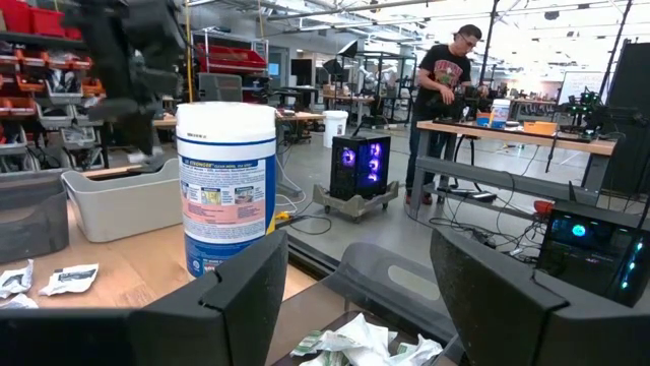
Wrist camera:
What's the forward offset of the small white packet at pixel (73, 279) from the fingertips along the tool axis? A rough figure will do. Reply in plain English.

238 mm.

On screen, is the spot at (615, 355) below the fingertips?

Yes.

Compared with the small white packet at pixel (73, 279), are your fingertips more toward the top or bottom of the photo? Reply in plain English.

The fingertips are closer to the top edge than the small white packet at pixel (73, 279).

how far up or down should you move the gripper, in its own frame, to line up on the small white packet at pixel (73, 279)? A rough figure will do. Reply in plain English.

Approximately 193 mm down.

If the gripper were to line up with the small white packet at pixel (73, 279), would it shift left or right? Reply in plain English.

Left!

